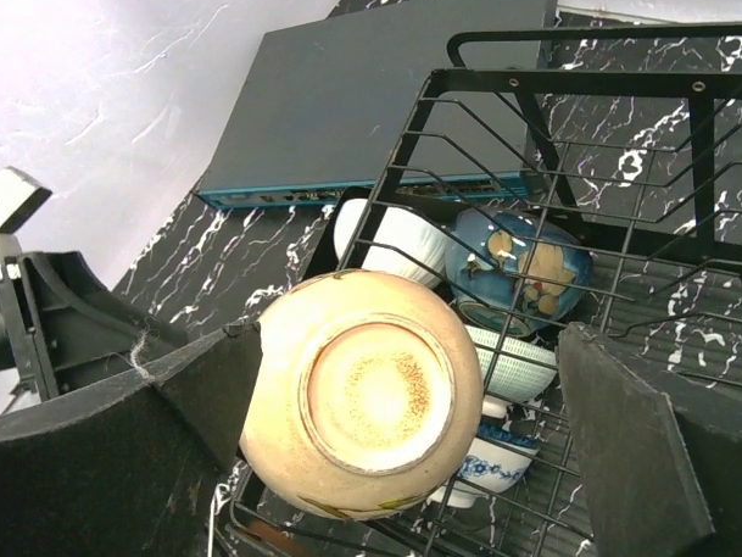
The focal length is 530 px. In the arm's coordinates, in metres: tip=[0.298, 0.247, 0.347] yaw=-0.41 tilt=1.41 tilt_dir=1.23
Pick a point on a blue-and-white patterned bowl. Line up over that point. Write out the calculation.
Blue-and-white patterned bowl: pixel (495, 466)
Spot straight below the gripper: (589, 485)
Error right in the picture ≈ -0.048 m
Error up in the picture ≈ 0.004 m
Picture right, in the arm's axes = (cos(yaw), sin(yaw)) = (cos(-0.41), sin(-0.41)) = (0.917, -0.399)
Picture up, in the arm's axes = (-sin(yaw), cos(yaw)) = (0.399, 0.917)
Move = error right · picture right + error up · picture up = -0.048 · (0.917, -0.399) + 0.004 · (0.399, 0.917) = (-0.042, 0.023) m
Goal = tip + move = (0.298, 0.247) + (-0.042, 0.023) = (0.256, 0.270) m
Length of the move = √((-0.042)² + 0.023²) = 0.048 m
Lined up to begin with (within 0.02 m)? 0.048 ≥ 0.02, so no
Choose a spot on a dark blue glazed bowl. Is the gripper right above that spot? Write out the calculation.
Dark blue glazed bowl: pixel (563, 263)
Spot straight below the gripper: (589, 485)
Error right in the picture ≈ 0.019 m, ignoring height (the point only appears left of the landing spot because of the viewpoint)
Error up in the picture ≈ 0.139 m
Picture right, in the arm's axes = (cos(yaw), sin(yaw)) = (cos(-0.41), sin(-0.41)) = (0.917, -0.399)
Picture up, in the arm's axes = (-sin(yaw), cos(yaw)) = (0.399, 0.917)
Move = error right · picture right + error up · picture up = 0.019 · (0.917, -0.399) + 0.139 · (0.399, 0.917) = (0.073, 0.120) m
Goal = tip + move = (0.298, 0.247) + (0.073, 0.120) = (0.371, 0.367) m
Length of the move = √(0.073² + 0.120²) = 0.140 m
Lined up (within 0.02 m)? 0.140 ≥ 0.02, so no
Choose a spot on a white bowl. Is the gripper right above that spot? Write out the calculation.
White bowl: pixel (405, 233)
Spot straight below the gripper: (589, 485)
Error right in the picture ≈ -0.105 m
Error up in the picture ≈ 0.194 m
Picture right, in the arm's axes = (cos(yaw), sin(yaw)) = (cos(-0.41), sin(-0.41)) = (0.917, -0.399)
Picture up, in the arm's axes = (-sin(yaw), cos(yaw)) = (0.399, 0.917)
Move = error right · picture right + error up · picture up = -0.105 · (0.917, -0.399) + 0.194 · (0.399, 0.917) = (-0.019, 0.220) m
Goal = tip + move = (0.298, 0.247) + (-0.019, 0.220) = (0.279, 0.467) m
Length of the move = √((-0.019)² + 0.220²) = 0.221 m
Lined up (within 0.02 m)? 0.221 ≥ 0.02, so no
